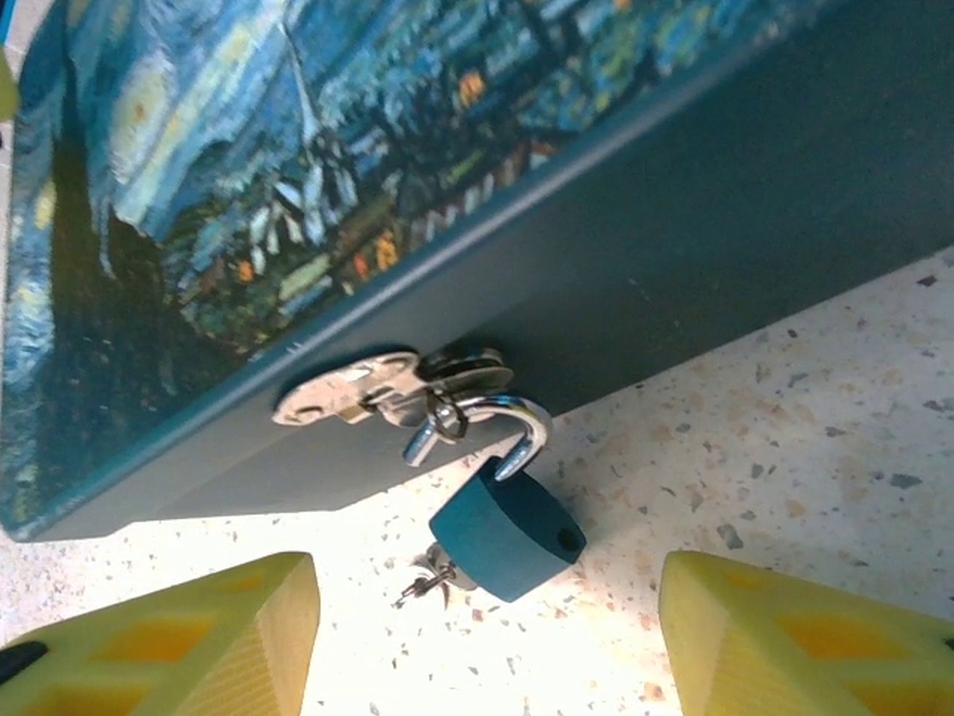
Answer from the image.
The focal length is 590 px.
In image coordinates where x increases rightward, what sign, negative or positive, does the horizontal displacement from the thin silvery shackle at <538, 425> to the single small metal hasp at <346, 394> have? Negative.
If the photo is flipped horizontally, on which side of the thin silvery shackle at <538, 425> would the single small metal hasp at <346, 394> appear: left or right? Right.
